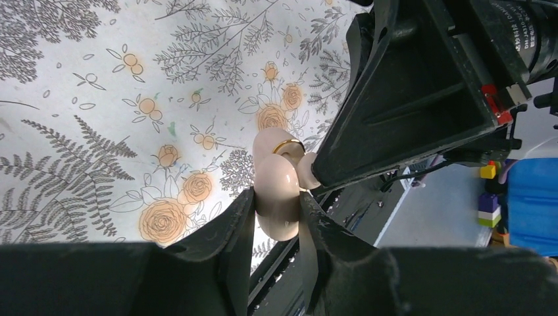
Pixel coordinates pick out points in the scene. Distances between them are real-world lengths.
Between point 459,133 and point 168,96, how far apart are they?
214mm

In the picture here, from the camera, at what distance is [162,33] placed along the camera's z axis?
23.4cm

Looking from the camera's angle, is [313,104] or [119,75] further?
[313,104]

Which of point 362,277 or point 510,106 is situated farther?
point 510,106

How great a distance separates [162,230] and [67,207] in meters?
0.07

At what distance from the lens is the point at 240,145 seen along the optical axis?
0.29 m

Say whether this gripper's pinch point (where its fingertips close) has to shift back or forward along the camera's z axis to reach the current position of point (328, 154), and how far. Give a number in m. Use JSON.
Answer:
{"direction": "back", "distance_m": 0.020}

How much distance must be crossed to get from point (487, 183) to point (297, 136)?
676 millimetres

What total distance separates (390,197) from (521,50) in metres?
0.34

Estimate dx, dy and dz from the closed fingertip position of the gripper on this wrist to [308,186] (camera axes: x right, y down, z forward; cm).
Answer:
(1.5, -0.7, -1.5)

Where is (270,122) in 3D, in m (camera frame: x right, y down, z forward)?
(-0.010, -0.042, 0.308)

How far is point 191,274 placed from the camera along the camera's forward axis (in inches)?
1.77

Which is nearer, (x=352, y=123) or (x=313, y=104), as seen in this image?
(x=352, y=123)

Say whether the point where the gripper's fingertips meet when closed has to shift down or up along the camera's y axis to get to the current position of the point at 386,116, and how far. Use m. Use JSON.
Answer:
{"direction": "up", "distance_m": 0.040}

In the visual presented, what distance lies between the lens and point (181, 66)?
0.24m

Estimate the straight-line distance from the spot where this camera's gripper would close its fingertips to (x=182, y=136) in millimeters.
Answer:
137

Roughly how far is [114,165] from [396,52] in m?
0.21

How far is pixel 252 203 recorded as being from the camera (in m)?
0.13

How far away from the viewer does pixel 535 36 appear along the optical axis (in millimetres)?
146

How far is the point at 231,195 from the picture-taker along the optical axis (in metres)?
0.28

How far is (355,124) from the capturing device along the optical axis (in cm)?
13.3

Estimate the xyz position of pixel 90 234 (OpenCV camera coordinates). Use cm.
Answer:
(-14.3, 5.5, 21.1)

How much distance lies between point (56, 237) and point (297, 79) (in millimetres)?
265

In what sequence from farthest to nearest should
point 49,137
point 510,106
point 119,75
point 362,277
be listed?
point 119,75, point 49,137, point 510,106, point 362,277

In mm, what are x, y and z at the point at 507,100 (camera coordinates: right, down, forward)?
(100, -27, 123)

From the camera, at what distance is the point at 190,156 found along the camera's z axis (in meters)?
0.26

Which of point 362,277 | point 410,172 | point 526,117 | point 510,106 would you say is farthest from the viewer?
point 410,172
